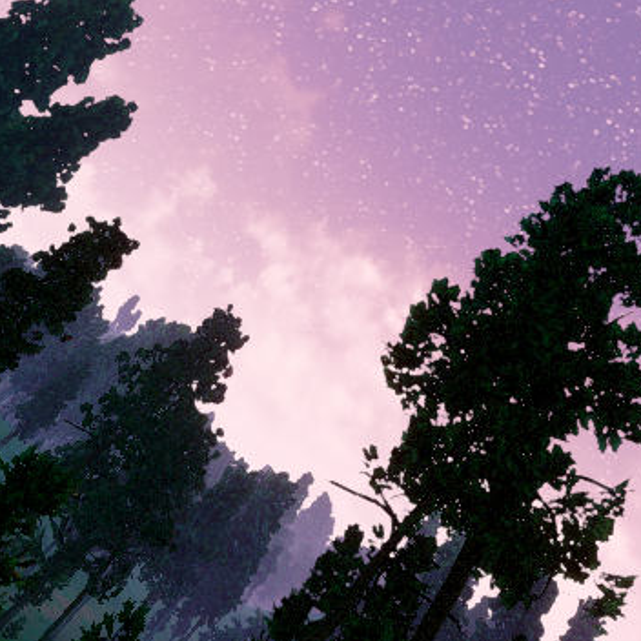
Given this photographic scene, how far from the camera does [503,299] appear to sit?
86.2ft

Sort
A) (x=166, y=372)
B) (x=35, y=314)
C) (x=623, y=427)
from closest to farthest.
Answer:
(x=623, y=427) < (x=35, y=314) < (x=166, y=372)

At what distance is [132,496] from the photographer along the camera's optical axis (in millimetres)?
76411

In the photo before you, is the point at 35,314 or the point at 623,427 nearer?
the point at 623,427

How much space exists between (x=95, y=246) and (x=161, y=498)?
39426mm

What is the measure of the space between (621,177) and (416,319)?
62.5 ft

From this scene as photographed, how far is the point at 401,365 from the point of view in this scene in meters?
29.7

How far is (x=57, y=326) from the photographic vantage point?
163 feet

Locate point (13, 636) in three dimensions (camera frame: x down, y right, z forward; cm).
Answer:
(3673, -3551, 8493)

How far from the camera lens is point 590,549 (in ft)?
72.8

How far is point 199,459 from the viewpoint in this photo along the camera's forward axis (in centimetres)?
7983

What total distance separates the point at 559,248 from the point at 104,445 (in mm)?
67128

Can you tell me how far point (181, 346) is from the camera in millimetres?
82217

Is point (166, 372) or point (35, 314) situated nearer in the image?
point (35, 314)

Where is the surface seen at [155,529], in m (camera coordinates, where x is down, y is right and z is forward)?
(21.78, -16.90, 72.27)

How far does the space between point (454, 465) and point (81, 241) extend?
36.0 metres

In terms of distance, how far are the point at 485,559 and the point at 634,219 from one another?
22.8 m

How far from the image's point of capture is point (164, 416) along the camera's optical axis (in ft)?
260

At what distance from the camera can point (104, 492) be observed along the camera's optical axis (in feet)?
238

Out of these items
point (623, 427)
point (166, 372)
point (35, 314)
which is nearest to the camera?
point (623, 427)

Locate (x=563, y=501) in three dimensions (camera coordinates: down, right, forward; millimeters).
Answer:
(7997, 11184, 26406)

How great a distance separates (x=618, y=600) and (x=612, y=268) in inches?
712
